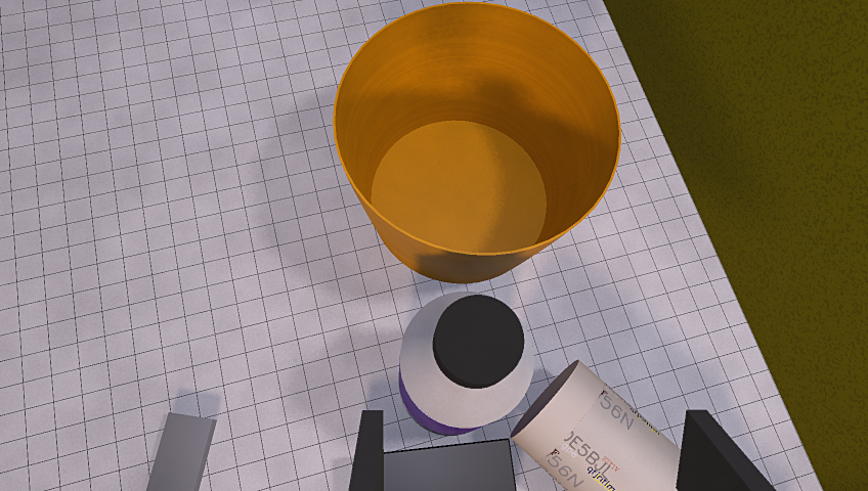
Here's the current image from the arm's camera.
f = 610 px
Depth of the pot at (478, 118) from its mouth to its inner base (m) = 0.083
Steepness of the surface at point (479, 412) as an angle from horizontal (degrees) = 61
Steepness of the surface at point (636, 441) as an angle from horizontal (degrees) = 19
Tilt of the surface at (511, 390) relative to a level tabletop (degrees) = 61
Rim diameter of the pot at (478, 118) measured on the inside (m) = 0.124
